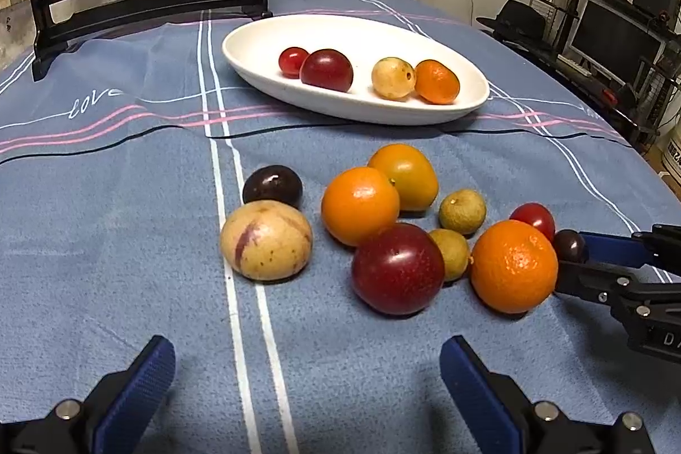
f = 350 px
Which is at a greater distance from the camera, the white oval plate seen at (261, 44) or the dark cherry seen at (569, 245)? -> white oval plate
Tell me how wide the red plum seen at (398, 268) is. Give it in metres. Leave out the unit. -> 0.040
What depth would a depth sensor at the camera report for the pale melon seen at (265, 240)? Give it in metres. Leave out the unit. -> 0.142
